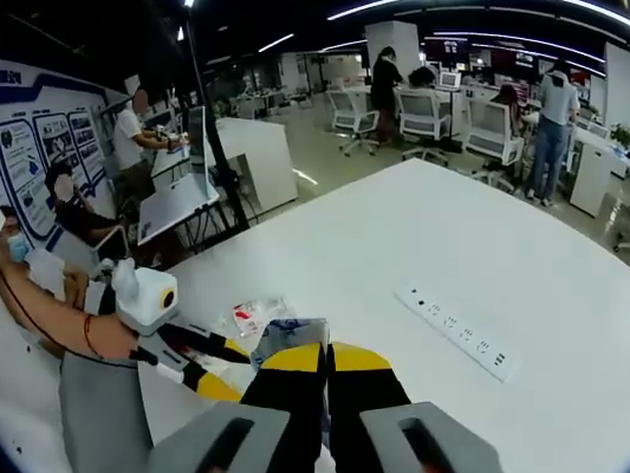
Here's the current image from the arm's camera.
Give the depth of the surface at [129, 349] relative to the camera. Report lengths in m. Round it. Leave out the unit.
0.22
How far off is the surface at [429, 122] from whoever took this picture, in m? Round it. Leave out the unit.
2.41
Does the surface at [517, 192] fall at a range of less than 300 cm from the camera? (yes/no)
Yes.
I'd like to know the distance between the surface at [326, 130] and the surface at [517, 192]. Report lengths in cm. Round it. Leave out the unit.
350
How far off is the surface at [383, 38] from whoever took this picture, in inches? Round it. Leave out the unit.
169
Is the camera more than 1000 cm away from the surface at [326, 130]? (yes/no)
No.
